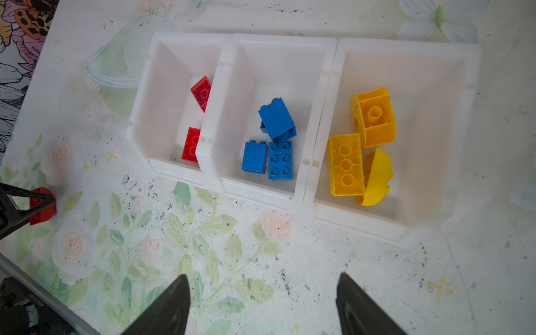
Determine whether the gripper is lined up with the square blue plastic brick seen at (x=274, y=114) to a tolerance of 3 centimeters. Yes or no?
no

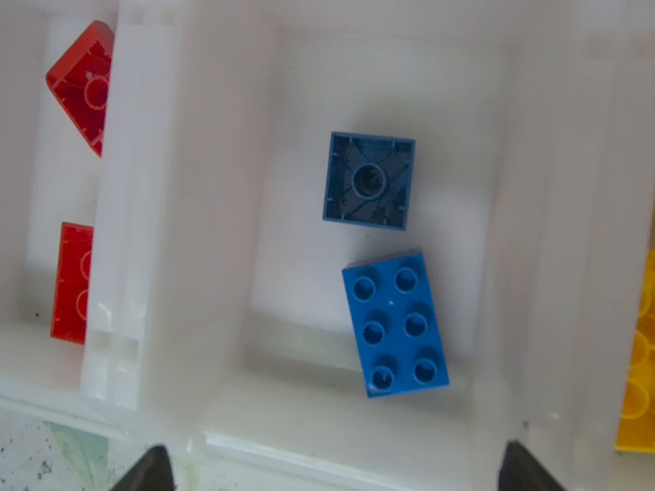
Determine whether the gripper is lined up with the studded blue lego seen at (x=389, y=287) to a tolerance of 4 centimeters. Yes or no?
yes

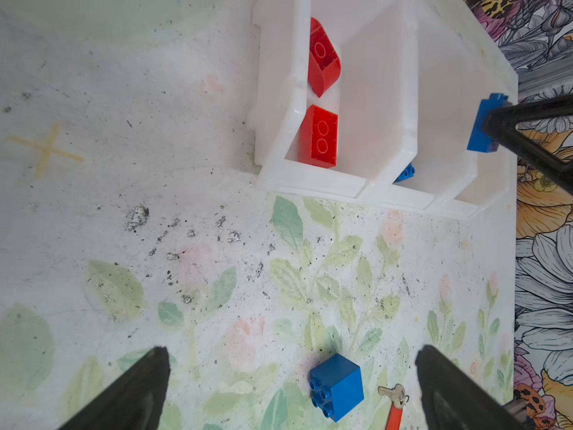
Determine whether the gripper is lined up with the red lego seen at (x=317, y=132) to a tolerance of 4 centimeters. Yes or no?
no

